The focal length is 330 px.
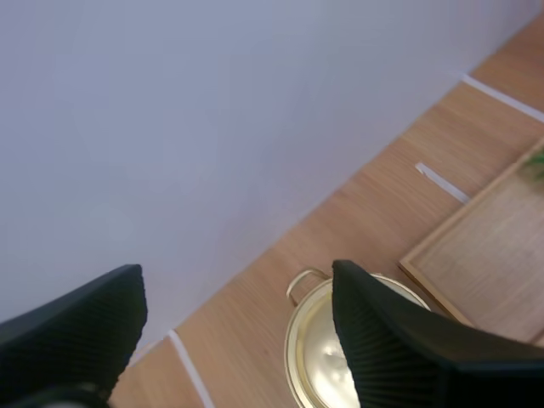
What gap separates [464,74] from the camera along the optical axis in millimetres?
521

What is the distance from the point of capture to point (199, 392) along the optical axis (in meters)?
0.452

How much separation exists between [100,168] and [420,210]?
1.299 feet

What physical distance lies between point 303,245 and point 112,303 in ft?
1.338

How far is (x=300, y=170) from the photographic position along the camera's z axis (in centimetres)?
42.2

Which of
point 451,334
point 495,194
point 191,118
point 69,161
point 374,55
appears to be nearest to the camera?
point 451,334

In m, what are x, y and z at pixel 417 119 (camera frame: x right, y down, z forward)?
(0.221, -0.132, 0.520)

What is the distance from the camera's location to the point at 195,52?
0.770ft

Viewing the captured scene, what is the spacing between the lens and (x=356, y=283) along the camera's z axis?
0.097 m

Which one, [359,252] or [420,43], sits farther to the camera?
[359,252]

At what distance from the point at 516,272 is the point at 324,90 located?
309 millimetres

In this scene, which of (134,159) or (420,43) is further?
(420,43)

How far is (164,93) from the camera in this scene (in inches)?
9.50

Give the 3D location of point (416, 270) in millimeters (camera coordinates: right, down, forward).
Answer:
(170, 84, 406)

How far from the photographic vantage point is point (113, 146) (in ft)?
0.802

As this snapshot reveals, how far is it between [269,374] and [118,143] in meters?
0.347

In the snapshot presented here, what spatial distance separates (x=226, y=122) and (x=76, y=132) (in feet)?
0.396

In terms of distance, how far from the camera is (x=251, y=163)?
356mm

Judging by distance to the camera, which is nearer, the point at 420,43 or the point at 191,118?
the point at 191,118

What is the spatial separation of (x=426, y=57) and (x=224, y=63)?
0.975 feet

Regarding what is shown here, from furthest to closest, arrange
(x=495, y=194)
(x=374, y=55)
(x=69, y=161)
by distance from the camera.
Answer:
(x=495, y=194) → (x=374, y=55) → (x=69, y=161)

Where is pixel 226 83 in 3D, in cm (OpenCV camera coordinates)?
(-4.2, -9.7, 26.9)

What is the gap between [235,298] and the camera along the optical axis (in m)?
0.493
